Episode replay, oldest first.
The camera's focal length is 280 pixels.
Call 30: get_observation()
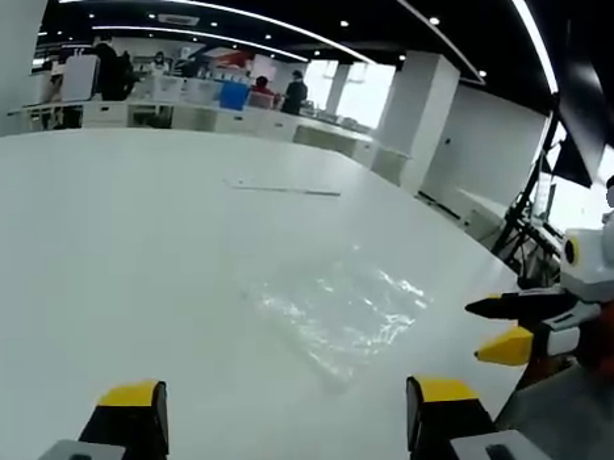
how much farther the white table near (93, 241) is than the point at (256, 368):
7 centimetres
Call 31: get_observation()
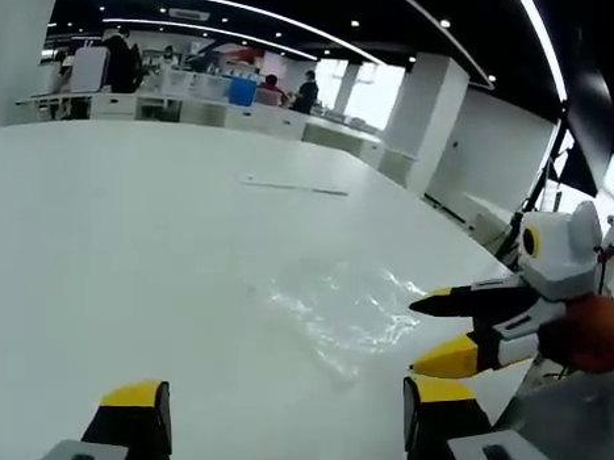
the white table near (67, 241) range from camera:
24 centimetres
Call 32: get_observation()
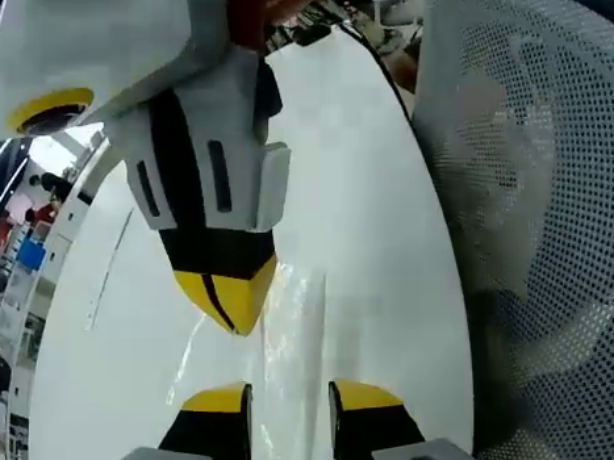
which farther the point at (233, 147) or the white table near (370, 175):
the white table near (370, 175)
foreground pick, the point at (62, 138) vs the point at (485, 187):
the point at (485, 187)
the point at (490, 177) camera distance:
16 centimetres
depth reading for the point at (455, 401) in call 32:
13 centimetres
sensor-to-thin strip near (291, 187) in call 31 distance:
64 centimetres
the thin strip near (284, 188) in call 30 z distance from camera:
64 centimetres
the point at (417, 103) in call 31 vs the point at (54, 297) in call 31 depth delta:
355 centimetres
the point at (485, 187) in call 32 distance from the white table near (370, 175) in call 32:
12 centimetres
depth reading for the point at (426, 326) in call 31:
33 centimetres
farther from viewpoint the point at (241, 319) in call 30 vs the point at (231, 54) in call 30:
the point at (231, 54) in call 30
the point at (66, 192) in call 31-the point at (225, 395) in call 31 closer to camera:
the point at (225, 395) in call 31
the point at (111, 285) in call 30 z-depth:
23 centimetres
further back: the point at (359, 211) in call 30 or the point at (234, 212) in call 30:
the point at (359, 211) in call 30
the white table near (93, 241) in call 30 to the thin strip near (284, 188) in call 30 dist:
44 centimetres
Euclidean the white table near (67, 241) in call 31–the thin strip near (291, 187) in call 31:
48 centimetres
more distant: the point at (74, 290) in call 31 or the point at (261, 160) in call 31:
the point at (261, 160) in call 31
